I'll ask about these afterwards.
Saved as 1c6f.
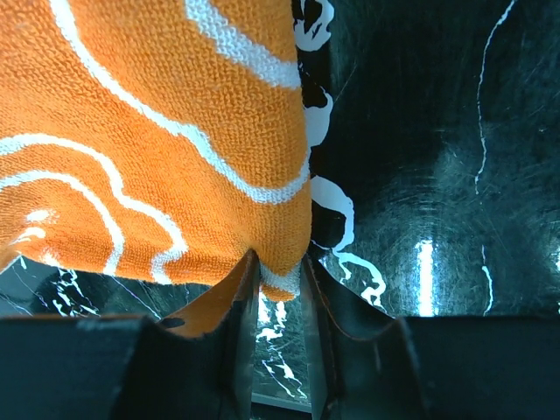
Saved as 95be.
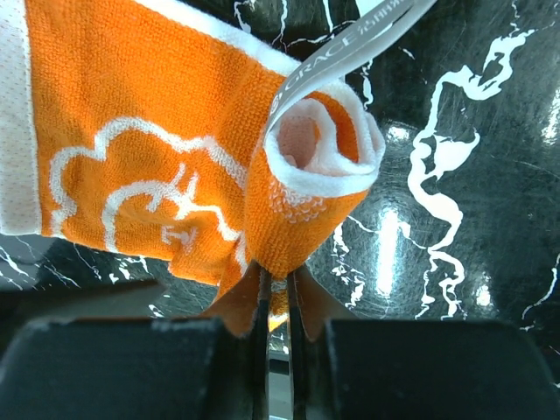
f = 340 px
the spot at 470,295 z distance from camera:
7.3 inches
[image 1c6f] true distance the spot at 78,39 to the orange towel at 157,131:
1.3 inches
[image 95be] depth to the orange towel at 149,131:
5.6 inches
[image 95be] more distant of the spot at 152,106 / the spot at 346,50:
the spot at 152,106
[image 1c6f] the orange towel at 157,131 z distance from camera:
4.5 inches
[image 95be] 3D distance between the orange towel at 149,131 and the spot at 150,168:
0.7 inches
